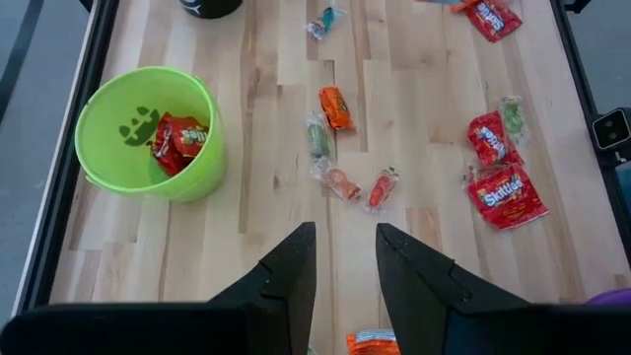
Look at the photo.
Prompt: Would pulling the red candy packet located at (x=503, y=193) to the left bring it closer to the centre of the photo?
Response: yes

Prompt: From the camera's view, the space between the red candy packet located at (x=503, y=193) and the orange packet located at (x=331, y=100) lies on which side of the orange packet located at (x=331, y=100), right or left?
Response: right

